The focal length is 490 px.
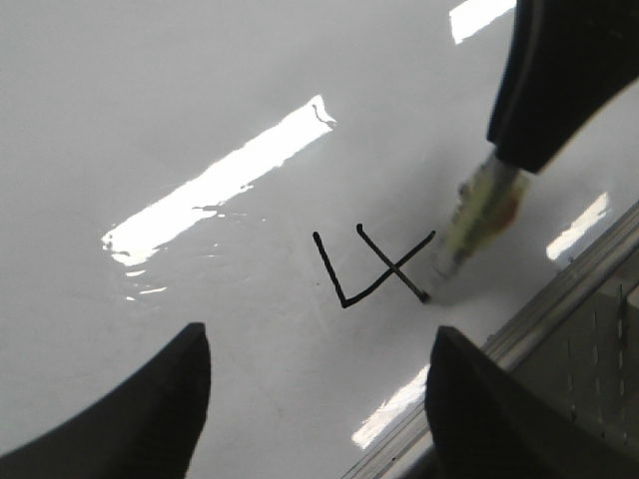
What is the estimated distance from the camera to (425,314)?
0.902ft

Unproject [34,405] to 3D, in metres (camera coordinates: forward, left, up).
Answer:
(0.227, 0.131, -0.085)

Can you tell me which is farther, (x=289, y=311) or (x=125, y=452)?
(x=289, y=311)

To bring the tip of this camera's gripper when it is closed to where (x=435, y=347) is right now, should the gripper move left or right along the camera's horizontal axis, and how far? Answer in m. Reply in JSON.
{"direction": "right", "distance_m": 0.024}

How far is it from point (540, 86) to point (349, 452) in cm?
18.8

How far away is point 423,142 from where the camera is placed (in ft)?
1.049

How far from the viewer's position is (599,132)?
348 mm

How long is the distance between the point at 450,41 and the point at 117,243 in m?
0.263

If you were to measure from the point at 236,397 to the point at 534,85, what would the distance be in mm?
196

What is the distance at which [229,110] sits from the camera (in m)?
0.303

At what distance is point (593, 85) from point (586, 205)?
0.152 m

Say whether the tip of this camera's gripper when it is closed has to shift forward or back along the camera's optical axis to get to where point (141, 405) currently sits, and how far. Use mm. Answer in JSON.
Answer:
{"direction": "back", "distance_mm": 41}

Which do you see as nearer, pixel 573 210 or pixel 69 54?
pixel 69 54

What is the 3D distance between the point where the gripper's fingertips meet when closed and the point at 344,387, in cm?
14.7

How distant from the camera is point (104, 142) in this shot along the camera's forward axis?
280 mm

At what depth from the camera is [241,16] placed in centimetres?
32.8

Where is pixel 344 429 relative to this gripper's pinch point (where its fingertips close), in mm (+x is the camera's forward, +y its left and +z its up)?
(129, -13, -71)

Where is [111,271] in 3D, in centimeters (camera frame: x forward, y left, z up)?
(25.5, 10.8, -2.7)

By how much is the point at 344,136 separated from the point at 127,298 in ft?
0.521

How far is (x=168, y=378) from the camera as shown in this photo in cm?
8.4

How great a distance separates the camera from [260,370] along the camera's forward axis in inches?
9.81

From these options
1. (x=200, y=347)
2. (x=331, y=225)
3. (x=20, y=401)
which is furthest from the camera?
(x=331, y=225)

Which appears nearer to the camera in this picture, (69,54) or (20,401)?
(20,401)

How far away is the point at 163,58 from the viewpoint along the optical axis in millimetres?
306

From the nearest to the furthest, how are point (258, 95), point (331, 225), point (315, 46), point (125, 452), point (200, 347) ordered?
point (125, 452) → point (200, 347) → point (331, 225) → point (258, 95) → point (315, 46)

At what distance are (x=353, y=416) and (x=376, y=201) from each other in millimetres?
122

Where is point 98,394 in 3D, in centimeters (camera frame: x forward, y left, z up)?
(23.3, 10.4, -8.2)
